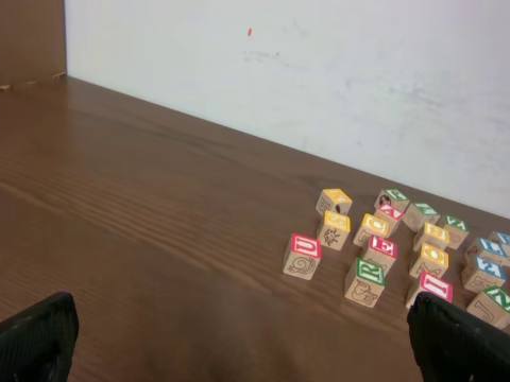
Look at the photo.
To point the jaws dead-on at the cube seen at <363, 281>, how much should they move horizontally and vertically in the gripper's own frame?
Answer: right: 11.6 centimetres, down: 14.6 centimetres
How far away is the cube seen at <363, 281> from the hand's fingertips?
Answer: around 26.0 centimetres
